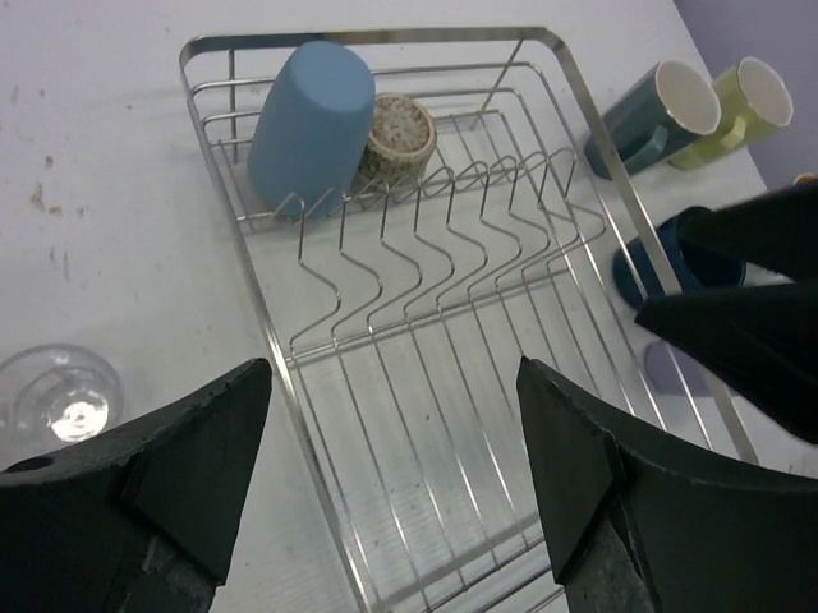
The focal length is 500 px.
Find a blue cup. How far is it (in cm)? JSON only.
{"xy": [311, 134], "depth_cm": 29.7}
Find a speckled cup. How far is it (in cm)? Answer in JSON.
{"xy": [401, 141], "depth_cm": 38.2}
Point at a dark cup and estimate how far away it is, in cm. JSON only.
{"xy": [671, 109], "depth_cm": 48.1}
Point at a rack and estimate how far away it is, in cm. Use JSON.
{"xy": [401, 303], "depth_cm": 41.8}
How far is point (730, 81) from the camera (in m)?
0.52
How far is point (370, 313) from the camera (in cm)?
40.1
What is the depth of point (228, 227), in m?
0.38
